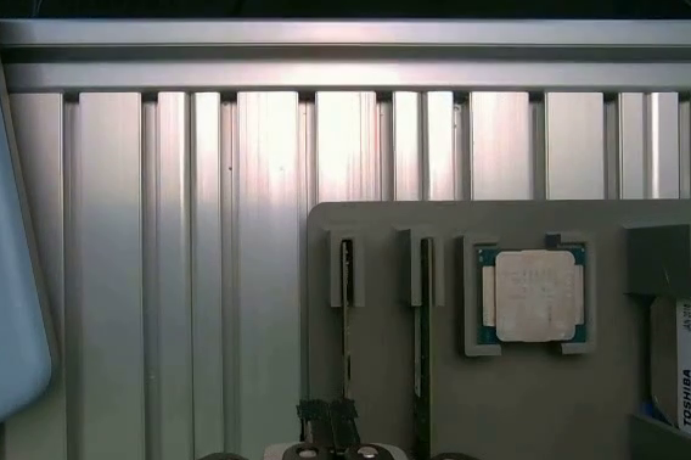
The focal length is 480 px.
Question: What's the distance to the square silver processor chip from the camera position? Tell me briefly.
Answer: 22.5 centimetres.

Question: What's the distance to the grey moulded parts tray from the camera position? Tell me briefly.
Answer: 23.8 centimetres.

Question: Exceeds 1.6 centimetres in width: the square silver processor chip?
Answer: yes

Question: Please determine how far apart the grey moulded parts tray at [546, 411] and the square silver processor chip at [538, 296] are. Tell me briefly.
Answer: Around 6.2 centimetres.

